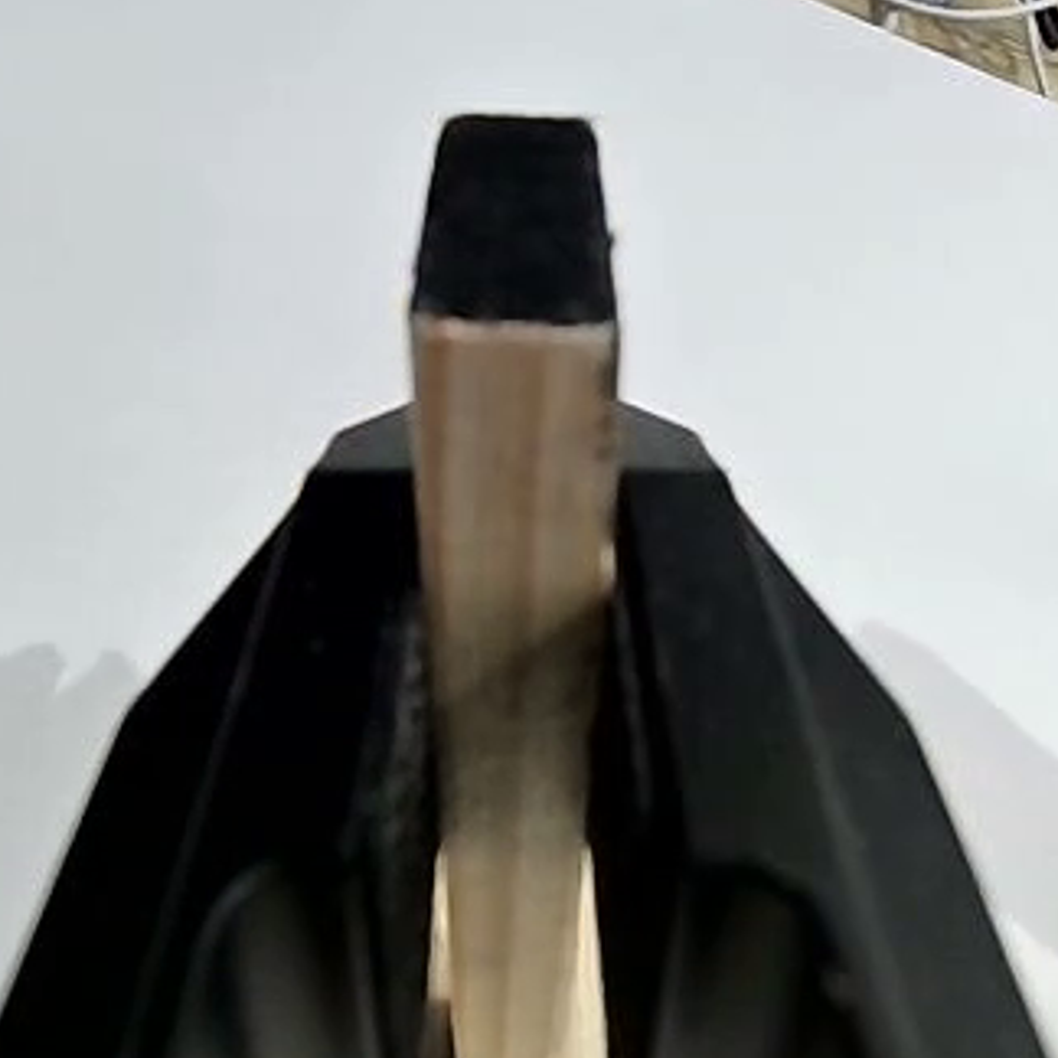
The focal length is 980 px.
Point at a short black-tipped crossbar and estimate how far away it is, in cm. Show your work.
Position in the image: (517, 439)
Edges: (429, 636), (602, 636)
Apparent size = 602 - 429 = 173 px
Actual size ~ 1.1 cm
Depth = focal length * actual size / apparent size = 980 * 1.1 / 173 = 6.2 cm
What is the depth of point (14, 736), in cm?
15.8
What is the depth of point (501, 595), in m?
0.06
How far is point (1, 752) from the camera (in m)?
0.16
